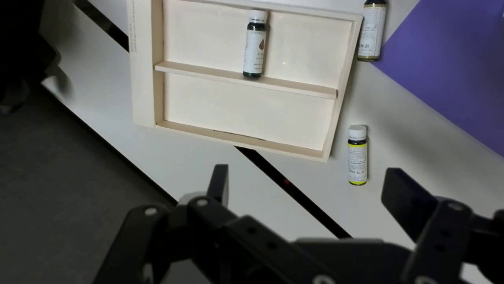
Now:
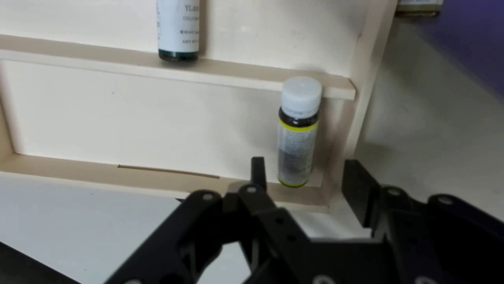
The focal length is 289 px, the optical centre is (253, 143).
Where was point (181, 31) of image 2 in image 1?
[254, 64]
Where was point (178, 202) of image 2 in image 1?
[242, 154]
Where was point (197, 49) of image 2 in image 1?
[260, 72]
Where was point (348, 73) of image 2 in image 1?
[336, 86]
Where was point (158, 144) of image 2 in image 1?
[235, 119]
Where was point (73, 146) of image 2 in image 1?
[193, 118]
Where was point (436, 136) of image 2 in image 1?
[388, 124]
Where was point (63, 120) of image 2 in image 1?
[190, 104]
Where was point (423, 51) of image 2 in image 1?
[376, 77]
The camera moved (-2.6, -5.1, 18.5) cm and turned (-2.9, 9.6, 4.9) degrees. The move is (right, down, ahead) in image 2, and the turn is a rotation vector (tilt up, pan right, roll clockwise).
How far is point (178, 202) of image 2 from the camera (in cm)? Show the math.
In image 1: (242, 154)
Lens distortion: small
Without the rotation = (242, 154) rotated by (2.9, -9.6, -4.9) degrees = (193, 142)
Disparity in y = 142 - 202 = -60 px
Pixels from centre = 142 - 143 = -1 px
Depth = (focal length * move down - pixels from centre * move ahead) / disparity = (289 * (-5.1) - (-1) * 18.5) / (-60) = (-1473.9 - (-18.5)) / (-60) = -1455.4 / (-60) = 24.3 cm
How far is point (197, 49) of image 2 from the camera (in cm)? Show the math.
In image 1: (260, 72)
Lens distortion: small
Without the rotation = (260, 72) rotated by (2.9, -9.6, -4.9) degrees = (204, 57)
Disparity in y = 57 - 49 = 8 px, too small to triangulate
Depth by eye ~ 17.4 cm
